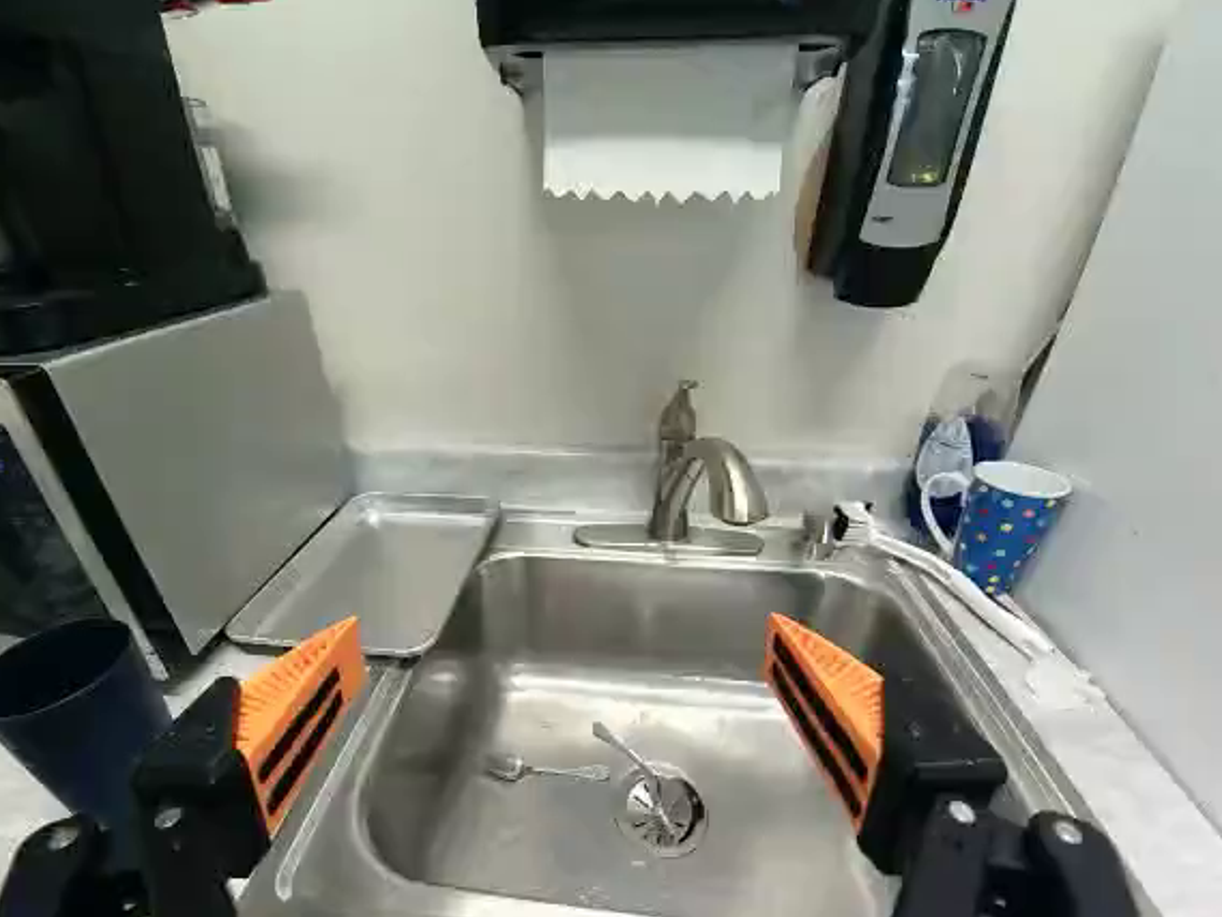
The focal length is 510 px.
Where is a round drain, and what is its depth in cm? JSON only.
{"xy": [638, 823], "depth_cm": 60.3}
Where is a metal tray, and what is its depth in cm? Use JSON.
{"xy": [391, 561], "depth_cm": 68.6}
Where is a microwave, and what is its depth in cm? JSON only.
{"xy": [134, 479], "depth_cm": 42.8}
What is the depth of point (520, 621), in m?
0.74
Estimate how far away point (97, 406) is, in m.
0.39
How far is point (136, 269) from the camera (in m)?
0.46
